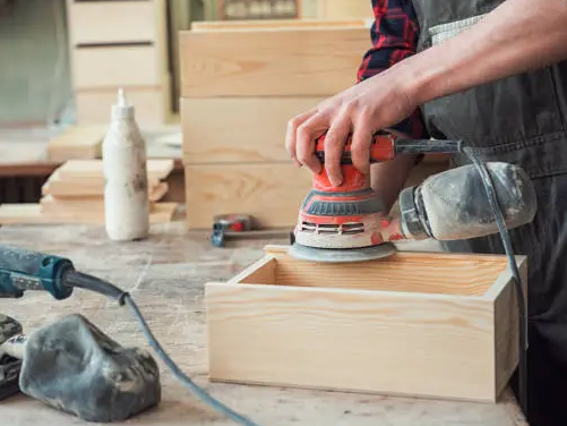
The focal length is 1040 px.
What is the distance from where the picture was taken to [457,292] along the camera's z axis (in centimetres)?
153

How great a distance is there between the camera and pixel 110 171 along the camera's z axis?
7.49 ft

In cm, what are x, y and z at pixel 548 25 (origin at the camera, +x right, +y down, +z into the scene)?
(38, -27, 149)

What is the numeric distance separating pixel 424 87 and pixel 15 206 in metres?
1.43

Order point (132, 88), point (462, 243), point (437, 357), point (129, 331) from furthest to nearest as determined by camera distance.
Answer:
point (132, 88) > point (462, 243) > point (129, 331) > point (437, 357)

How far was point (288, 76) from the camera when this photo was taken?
2.34 meters

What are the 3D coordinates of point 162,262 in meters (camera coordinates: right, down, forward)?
(-0.25, 0.10, 2.12)

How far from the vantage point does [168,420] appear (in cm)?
129

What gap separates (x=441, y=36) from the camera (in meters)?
1.89

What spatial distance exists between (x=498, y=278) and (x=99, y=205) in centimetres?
136

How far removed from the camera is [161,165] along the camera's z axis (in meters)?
2.72

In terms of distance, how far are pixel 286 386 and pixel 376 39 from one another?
91 cm

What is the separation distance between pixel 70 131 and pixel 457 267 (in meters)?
2.34

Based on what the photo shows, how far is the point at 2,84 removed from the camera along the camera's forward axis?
4.44 metres

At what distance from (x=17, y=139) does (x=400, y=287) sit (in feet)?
8.76

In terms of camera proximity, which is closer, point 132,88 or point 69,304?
point 69,304

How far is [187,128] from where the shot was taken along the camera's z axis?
7.76ft

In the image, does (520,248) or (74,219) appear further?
(74,219)

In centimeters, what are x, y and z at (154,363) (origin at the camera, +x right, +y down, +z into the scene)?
(-17, 19, 134)

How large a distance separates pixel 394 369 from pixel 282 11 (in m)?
3.05

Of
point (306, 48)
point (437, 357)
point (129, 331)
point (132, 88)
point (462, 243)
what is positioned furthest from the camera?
point (132, 88)

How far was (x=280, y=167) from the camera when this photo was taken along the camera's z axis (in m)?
2.40

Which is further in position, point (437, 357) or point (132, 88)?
point (132, 88)
